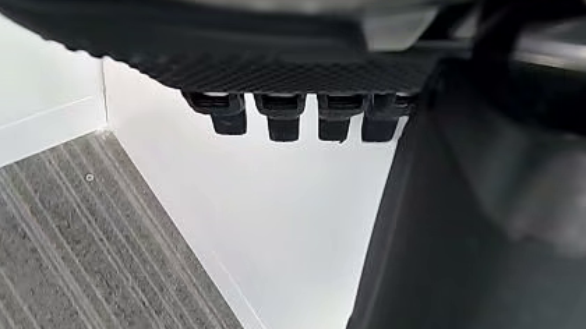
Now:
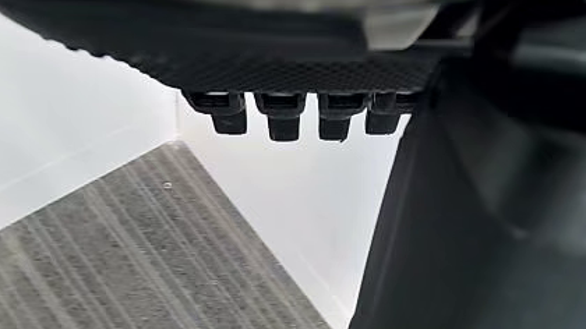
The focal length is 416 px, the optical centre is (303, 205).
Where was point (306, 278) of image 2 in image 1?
[226, 286]
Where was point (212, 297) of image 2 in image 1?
[127, 299]
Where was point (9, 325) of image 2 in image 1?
out of view
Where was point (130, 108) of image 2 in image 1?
[49, 93]
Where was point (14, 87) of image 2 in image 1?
out of view
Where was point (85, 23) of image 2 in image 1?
on the gripper
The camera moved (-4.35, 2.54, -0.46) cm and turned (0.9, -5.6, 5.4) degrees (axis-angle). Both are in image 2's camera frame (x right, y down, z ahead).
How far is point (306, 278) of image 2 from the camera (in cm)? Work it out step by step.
Match in image 1: (226, 286)
Lens distortion: small
Without the rotation = (226, 286) rotated by (-0.9, 5.6, -5.4) degrees = (275, 297)
Disparity in x = 275 - 306 = -31 px
Pixels from centre = 275 - 303 = -28 px
Depth = (focal length * move right - pixels from centre * move ahead) / disparity = (416 * (-4.35) - (-28) * (-0.46)) / (-31) = (-1809.6 - 12.88) / (-31) = -1822.48 / (-31) = 58.8 cm
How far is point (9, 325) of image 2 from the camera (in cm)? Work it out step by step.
Match in image 1: out of view, so can't triangulate
Depth by eye ~ 54.0 cm
